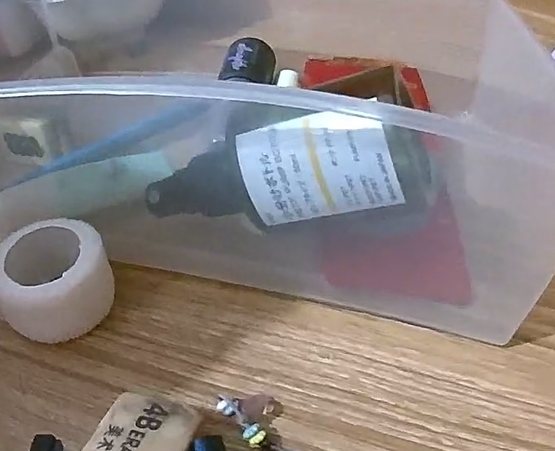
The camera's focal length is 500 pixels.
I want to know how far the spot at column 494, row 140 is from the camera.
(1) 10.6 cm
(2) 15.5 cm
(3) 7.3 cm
1
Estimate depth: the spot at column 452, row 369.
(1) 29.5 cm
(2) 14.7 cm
2
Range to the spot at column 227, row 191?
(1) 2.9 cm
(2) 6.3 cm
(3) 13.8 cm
3
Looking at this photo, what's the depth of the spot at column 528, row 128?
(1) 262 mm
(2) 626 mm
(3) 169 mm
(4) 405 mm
3
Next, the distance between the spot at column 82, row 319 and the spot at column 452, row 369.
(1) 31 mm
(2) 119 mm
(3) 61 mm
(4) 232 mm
2
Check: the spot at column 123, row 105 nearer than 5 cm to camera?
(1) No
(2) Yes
1
